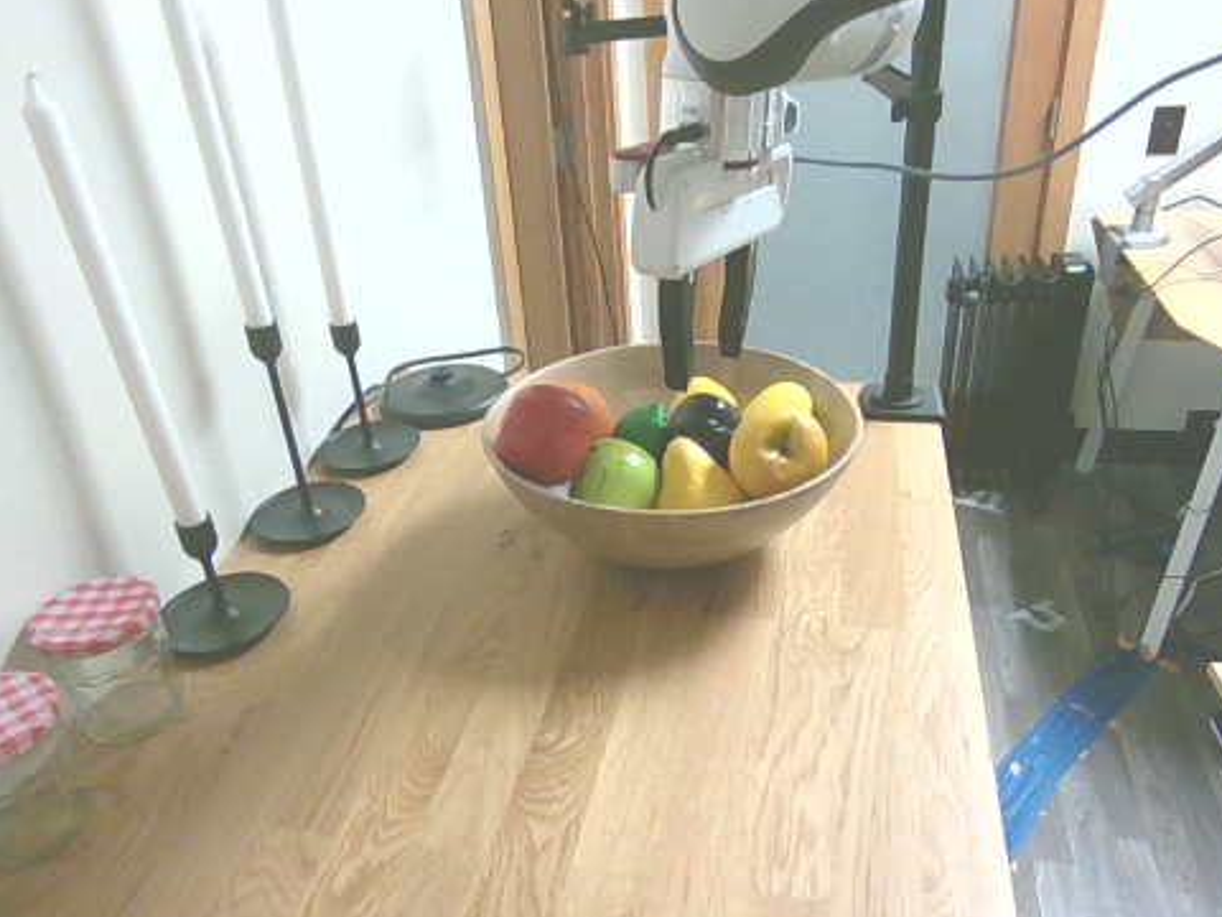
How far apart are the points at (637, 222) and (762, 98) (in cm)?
12.1
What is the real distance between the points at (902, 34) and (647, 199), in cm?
18.5
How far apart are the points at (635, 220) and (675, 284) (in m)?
0.06
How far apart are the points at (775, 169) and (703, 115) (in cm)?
12.5
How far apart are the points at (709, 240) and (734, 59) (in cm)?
17.1
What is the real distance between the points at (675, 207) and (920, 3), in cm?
19.1
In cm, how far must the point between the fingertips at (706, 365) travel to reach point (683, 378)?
4.9
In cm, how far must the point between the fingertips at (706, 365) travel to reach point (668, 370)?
5.1
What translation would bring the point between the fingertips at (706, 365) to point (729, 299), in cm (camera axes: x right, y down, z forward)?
2.0, -5.5, 1.1
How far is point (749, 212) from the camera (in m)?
0.77
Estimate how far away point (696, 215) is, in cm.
69.0
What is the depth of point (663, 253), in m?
0.67
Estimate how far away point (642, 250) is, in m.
0.68
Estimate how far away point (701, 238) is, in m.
0.70
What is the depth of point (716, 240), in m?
0.73
